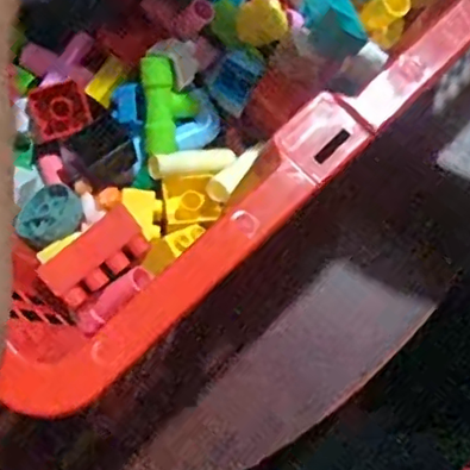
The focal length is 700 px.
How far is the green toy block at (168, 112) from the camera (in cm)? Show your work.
Edges: (163, 54), (169, 154)
Real size ≈ 5.9 cm
Apparent size = sqrt((169 - 163)^2 + (154 - 54)^2) = 100 px
Depth = focal length * real size / apparent size = 700 * 5.9 / 100 = 41.3 cm
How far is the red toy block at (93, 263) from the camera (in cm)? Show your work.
Edges: (51, 293), (138, 224)
Real size ≈ 6.0 cm
Apparent size = sqrt((138 - 51)^2 + (293 - 224)^2) = 111 px
Depth = focal length * real size / apparent size = 700 * 6.0 / 111 = 37.8 cm
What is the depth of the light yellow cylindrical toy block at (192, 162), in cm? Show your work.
Edges: (148, 167), (235, 159)
Real size ≈ 5.3 cm
Apparent size = sqrt((235 - 148)^2 + (167 - 159)^2) = 87 px
Depth = focal length * real size / apparent size = 700 * 5.3 / 87 = 42.6 cm
